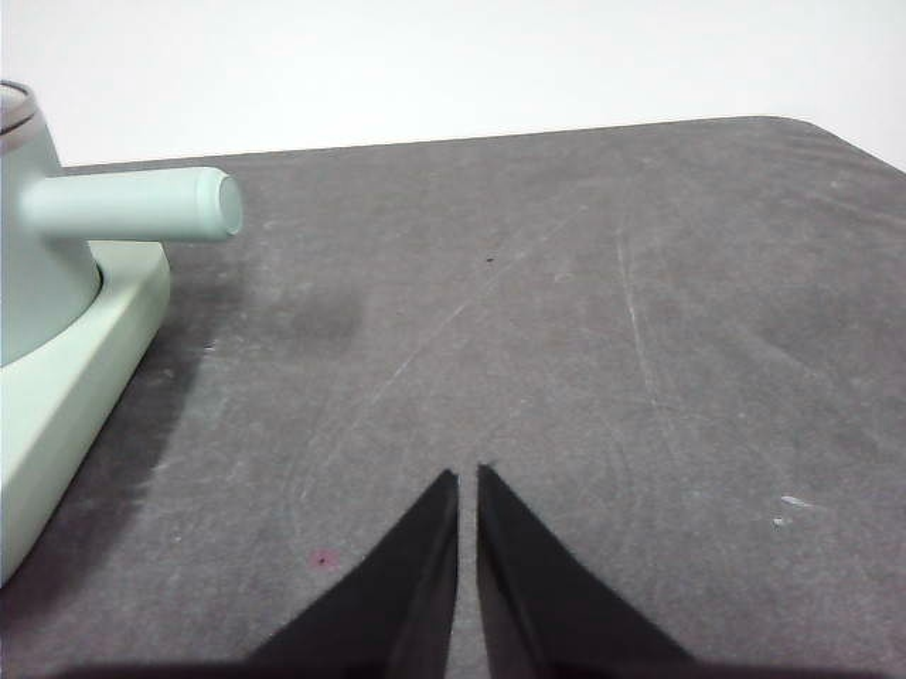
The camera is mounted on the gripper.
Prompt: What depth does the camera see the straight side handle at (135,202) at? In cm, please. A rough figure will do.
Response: 26 cm

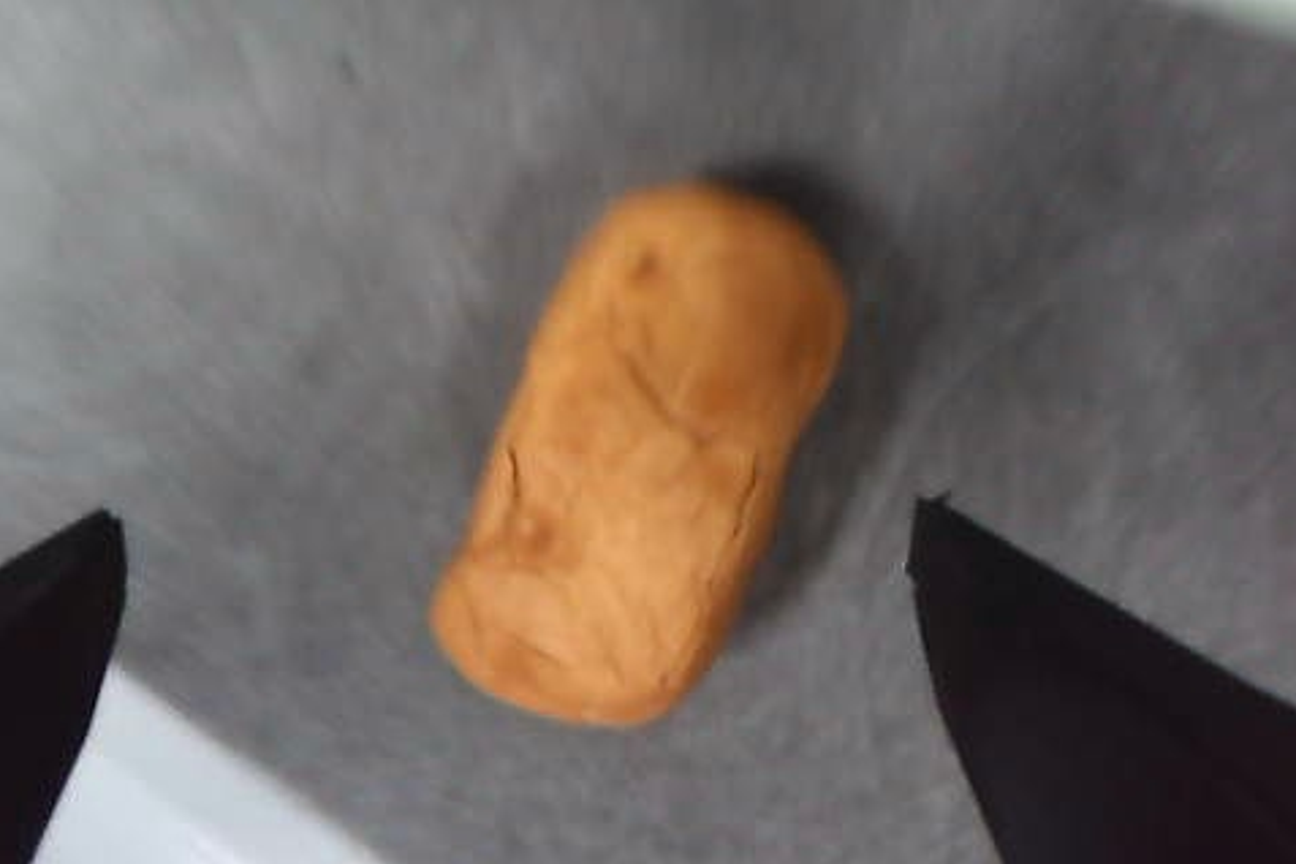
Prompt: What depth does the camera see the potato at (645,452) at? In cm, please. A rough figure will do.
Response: 19 cm

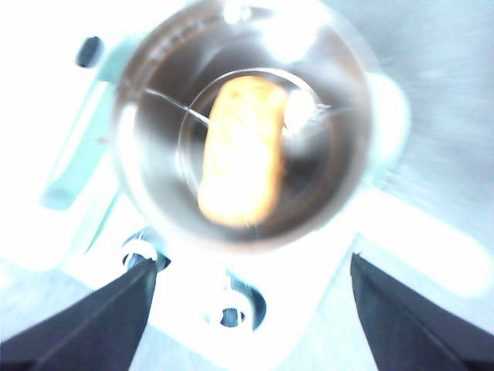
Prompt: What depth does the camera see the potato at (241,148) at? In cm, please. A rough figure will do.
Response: 20 cm

